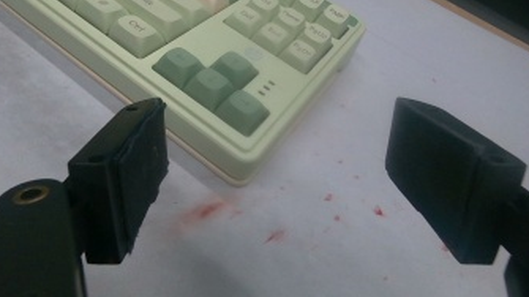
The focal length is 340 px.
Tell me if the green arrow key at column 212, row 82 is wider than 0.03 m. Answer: no
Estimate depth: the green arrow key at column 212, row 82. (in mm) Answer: 158 mm
